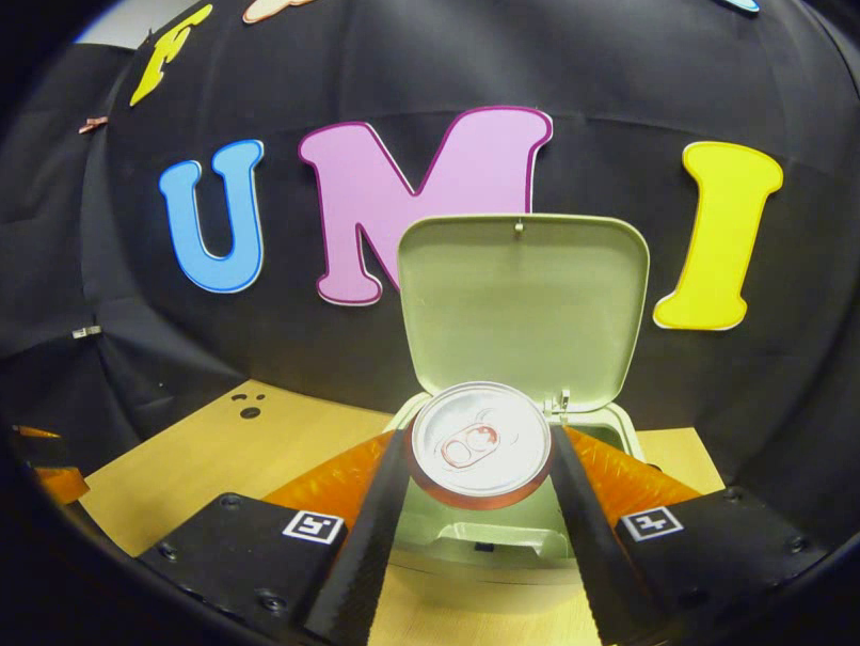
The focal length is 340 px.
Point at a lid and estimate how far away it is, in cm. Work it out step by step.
Location: (524, 308)
Endpoints: (403, 315), (641, 315)
Apparent size = 641 - 403 = 238 px
Real size: about 19.3 cm
Depth = focal length * real size / apparent size = 340 * 19.3 / 238 = 27.6 cm
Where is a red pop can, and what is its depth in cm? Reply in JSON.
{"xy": [478, 443], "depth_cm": 11.6}
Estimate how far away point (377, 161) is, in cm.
39.2
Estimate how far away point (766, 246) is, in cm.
34.0
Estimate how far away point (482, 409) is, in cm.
12.7
